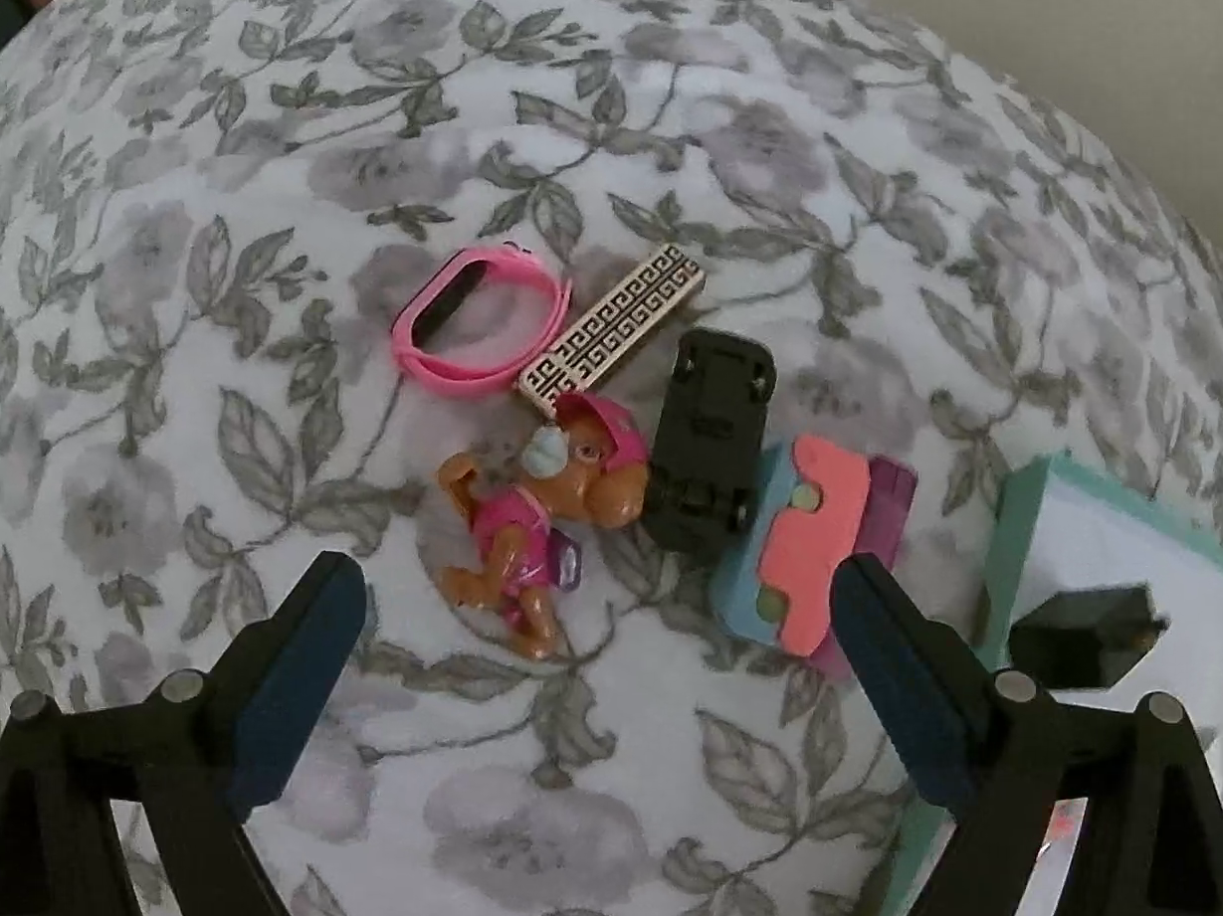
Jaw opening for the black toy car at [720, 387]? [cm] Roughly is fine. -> 3 centimetres
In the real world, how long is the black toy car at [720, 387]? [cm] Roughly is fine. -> 7 centimetres
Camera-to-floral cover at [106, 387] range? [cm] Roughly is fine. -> 21 centimetres
